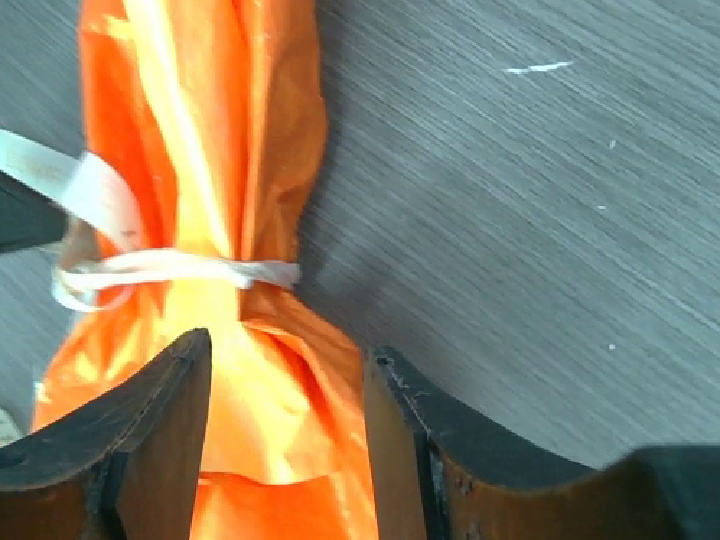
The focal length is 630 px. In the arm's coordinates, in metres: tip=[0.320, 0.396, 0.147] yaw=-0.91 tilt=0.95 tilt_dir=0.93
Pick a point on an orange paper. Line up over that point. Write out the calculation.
Orange paper: at (205, 114)
Where the gripper would land: (394, 325)
Gap right in the image ~ -0.049 m
Gap up in the image ~ 0.075 m
Image right, in the arm's axes = (cos(yaw), sin(yaw)) = (cos(-0.91), sin(-0.91)) = (0.614, -0.790)
Image up, in the arm's axes = (-sin(yaw), cos(yaw)) = (0.790, 0.614)
Move = gap right * image right + gap up * image up = -0.049 * (0.614, -0.790) + 0.075 * (0.790, 0.614) = (0.029, 0.085) m
New position = tip + move = (0.320, 0.396) + (0.029, 0.085) = (0.349, 0.481) m
Distance to move = sqrt(0.029**2 + 0.085**2) = 0.090 m
Lined up to begin with (within 0.02 m)? 0.090 >= 0.02, so no
